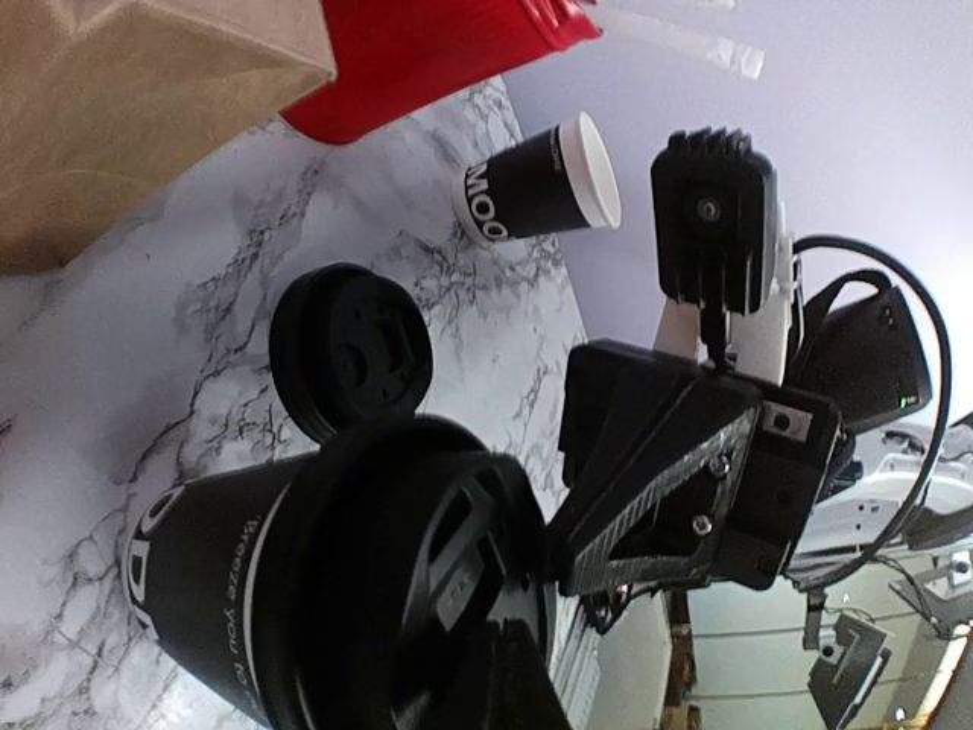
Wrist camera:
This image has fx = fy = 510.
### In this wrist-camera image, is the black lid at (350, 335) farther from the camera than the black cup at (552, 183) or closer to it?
closer

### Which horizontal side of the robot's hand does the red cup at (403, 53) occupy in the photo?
left

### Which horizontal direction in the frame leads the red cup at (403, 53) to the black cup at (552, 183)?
right

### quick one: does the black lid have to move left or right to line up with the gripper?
right

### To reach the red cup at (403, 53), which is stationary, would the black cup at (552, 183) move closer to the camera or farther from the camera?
closer

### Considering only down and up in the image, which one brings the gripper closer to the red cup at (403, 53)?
up

